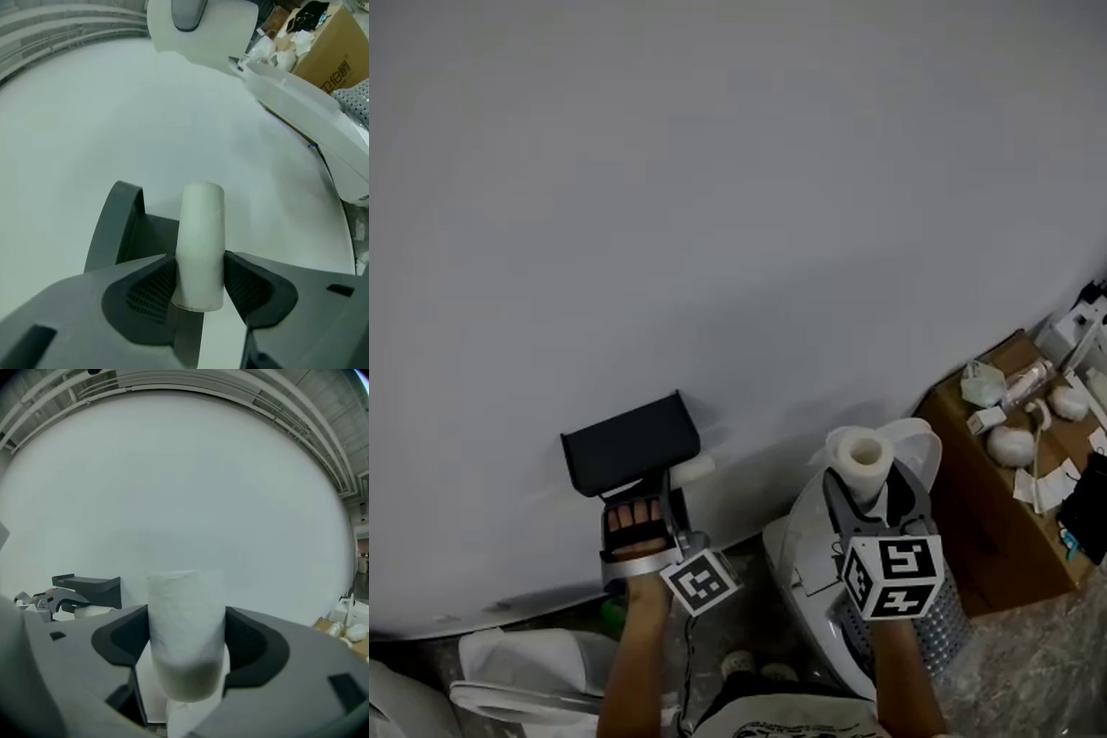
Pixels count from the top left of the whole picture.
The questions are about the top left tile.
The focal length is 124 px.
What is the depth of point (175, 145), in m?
0.261
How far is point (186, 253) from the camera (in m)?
0.090
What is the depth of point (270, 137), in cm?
40.1
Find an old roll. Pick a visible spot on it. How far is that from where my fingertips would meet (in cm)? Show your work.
Where the fingertips would meet: pixel (201, 248), depth ≈ 11.0 cm
Old roll: pixel (201, 244), depth ≈ 9.0 cm
Ahead = object depth - fingertip depth = 9.0 - 11.0 = -2.0 cm
Right of the fingertips ≈ -0.2 cm
Down from the fingertips ≈ -1.3 cm
Distance = √(ahead² + right² + down²) = √((-2.0)² + (-0.2)² + (-1.3)²) = 2.4 cm
